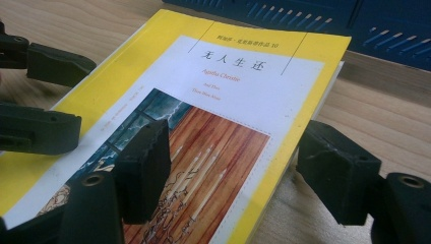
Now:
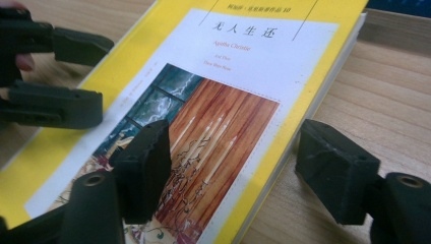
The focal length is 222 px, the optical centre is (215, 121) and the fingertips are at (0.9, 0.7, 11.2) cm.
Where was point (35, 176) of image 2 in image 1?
out of view
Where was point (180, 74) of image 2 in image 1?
[168, 100]
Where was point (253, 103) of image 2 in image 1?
[243, 135]
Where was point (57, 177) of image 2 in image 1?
[23, 208]
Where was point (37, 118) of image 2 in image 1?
[1, 141]
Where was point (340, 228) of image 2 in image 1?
out of view
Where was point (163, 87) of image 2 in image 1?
[149, 113]
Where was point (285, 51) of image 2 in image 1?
[274, 85]
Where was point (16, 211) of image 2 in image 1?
out of view
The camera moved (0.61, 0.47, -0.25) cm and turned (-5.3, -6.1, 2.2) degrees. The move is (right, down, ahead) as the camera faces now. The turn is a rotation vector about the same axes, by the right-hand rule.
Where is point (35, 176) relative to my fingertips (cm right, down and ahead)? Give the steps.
In image 1: out of view, so can't triangulate
Depth by eye ≈ 12.9 cm
Right of the camera = (x − centre x) × depth ÷ focal length = (35 − 215) × 12.9 ÷ 222 = -10.5 cm
Down from the camera = (y − centre y) × depth ÷ focal length = (176 − 121) × 12.9 ÷ 222 = 3.2 cm
Offset = (right, down, depth) − fingertips = (-10.5, 3.2, 12.9) − (0.9, 0.7, 11.2) = (-11.4, 2.5, 1.7) cm
If I closed now, would that point be between the fingertips? no
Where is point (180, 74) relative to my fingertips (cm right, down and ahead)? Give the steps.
In image 1: (168, 100)
Lens distortion: small, but there's too little parallax to triangulate reliably
Depth by eye ≈ 13.0 cm
Right of the camera = (x − centre x) × depth ÷ focal length = (180 − 215) × 13.0 ÷ 222 = -2.0 cm
Down from the camera = (y − centre y) × depth ÷ focal length = (74 − 121) × 13.0 ÷ 222 = -2.8 cm
Offset = (right, down, depth) − fingertips = (-2.0, -2.8, 13.0) − (0.9, 0.7, 11.2) = (-2.9, -3.5, 1.8) cm
If I closed now, would that point be between the fingertips? no
